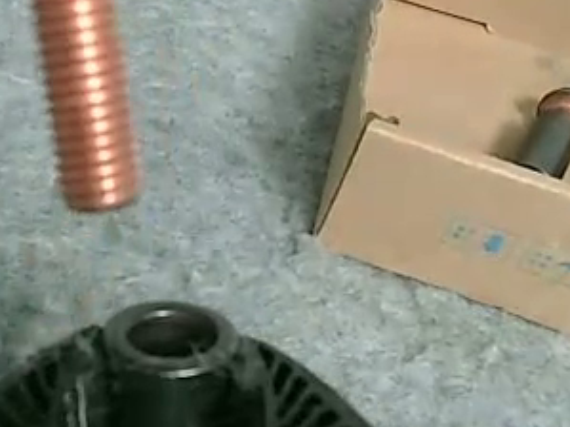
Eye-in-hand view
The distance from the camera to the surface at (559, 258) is 247 mm.
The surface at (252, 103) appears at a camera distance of 296 mm.
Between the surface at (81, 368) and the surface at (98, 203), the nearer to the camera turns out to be the surface at (98, 203).
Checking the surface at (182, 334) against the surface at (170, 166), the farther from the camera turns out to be the surface at (170, 166).
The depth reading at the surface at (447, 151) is 227 mm.
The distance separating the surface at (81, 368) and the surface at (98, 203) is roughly 34 mm.
